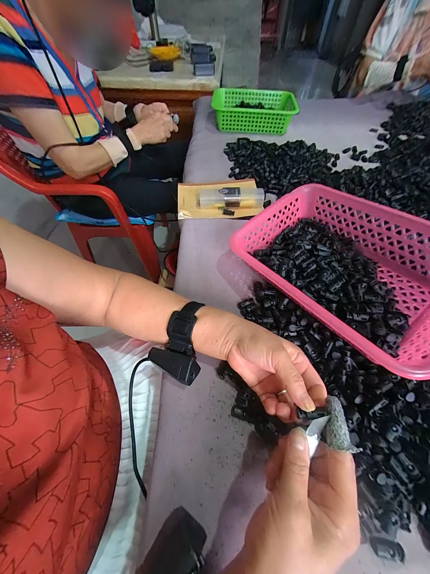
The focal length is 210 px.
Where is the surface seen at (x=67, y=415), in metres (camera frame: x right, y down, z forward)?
(-0.133, 0.116, 0.189)

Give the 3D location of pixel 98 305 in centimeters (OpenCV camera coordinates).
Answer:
(-16.0, 2.6, 28.6)

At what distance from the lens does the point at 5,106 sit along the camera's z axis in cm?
48.1

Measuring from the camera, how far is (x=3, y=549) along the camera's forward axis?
127mm

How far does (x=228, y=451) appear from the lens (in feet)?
0.843

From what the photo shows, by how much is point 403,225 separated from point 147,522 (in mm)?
501

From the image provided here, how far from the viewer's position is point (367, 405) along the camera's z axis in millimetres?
258

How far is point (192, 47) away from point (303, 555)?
2.264 meters

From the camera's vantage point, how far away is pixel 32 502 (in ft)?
0.477

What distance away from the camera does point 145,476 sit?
12.32 inches

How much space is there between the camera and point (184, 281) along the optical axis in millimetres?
389

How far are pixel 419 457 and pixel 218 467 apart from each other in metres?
0.222

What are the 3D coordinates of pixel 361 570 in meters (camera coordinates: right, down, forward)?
(0.145, 0.281, 0.207)

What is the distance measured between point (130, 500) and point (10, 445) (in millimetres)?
215

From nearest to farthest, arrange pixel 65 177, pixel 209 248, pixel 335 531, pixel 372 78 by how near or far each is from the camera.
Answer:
pixel 335 531 < pixel 209 248 < pixel 65 177 < pixel 372 78

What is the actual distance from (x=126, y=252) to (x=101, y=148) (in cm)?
34.6

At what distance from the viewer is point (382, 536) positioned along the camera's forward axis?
0.214m

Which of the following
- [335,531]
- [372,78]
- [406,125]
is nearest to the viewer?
[335,531]

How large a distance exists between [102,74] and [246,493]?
205.3 cm

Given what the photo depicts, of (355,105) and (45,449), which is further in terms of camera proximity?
(355,105)

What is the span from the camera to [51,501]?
6.08 inches

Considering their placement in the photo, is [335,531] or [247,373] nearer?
[335,531]
